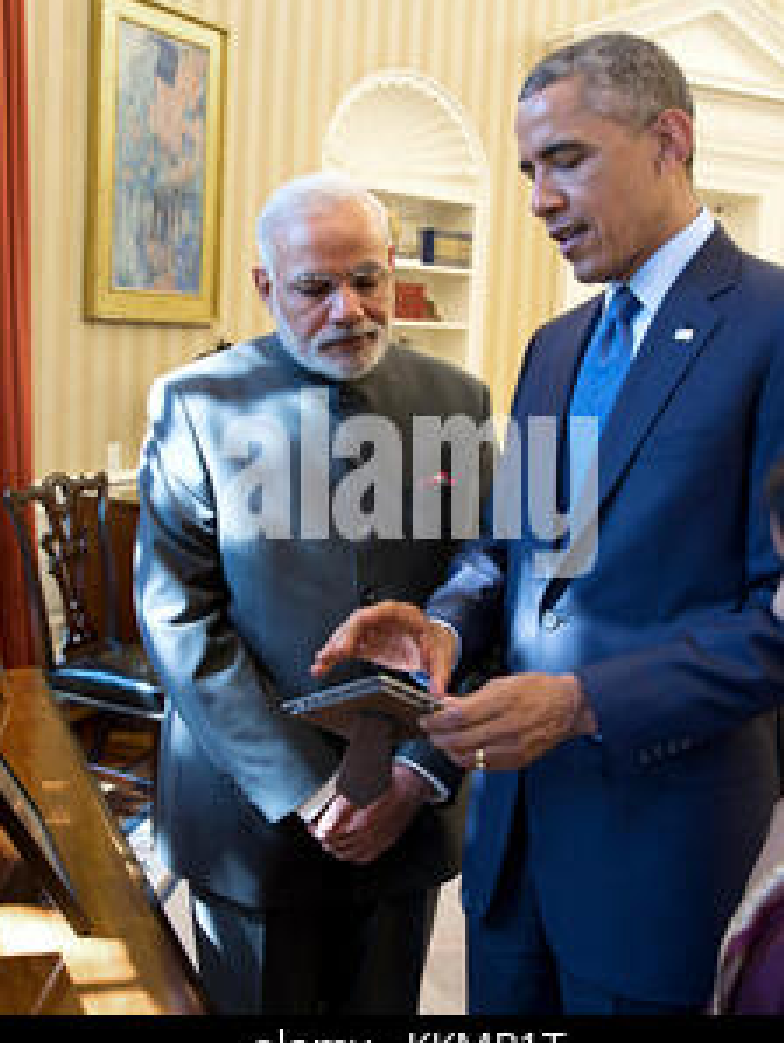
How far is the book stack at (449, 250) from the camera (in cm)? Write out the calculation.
Endpoints: (418, 248), (473, 248)
Actual span ≈ 31.5 cm
Apparent span = 473 - 418 = 55 px
Focal length ≈ 1160 px
Depth = focal length · actual span / apparent span = 1160 · 31.5 / 55 = 664.4 cm
